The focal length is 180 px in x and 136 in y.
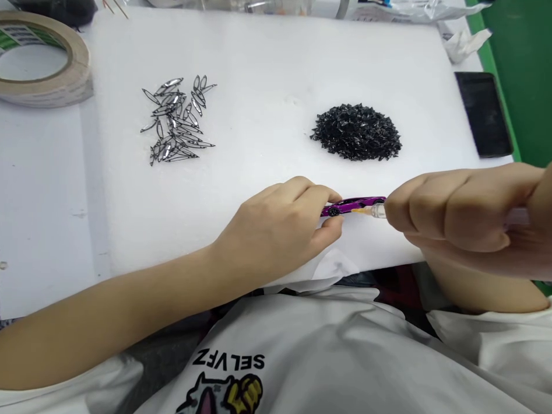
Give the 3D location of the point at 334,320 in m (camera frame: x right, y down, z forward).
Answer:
(0.081, 0.206, 0.249)

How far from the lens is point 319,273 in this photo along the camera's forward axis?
0.181 metres

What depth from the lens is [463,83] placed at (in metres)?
0.241

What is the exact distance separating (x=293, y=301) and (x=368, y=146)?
26.1 cm

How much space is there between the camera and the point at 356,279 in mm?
340

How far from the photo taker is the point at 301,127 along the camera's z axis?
0.199 m

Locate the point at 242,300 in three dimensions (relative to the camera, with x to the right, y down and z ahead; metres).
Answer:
(-0.043, 0.161, 0.238)

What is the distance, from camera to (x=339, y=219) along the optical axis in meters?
0.153

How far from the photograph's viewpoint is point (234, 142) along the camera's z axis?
0.188m

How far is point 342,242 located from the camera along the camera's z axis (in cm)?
18.7

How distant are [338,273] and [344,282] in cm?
18.3

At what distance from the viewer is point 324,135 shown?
0.646 feet

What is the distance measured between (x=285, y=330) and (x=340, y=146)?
0.281 m

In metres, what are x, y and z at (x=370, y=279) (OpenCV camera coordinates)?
(0.187, 0.189, 0.358)

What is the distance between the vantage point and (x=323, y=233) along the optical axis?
14.1cm
